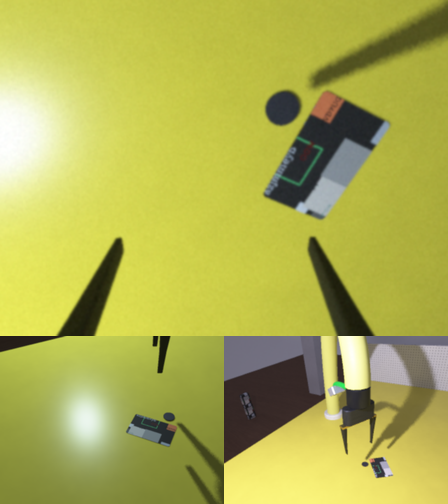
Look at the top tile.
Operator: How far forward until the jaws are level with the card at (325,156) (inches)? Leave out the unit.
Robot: 4.2
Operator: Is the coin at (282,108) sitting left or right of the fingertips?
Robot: right
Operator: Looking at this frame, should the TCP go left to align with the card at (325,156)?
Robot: No
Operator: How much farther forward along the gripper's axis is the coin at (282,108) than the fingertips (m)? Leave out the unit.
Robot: 0.107
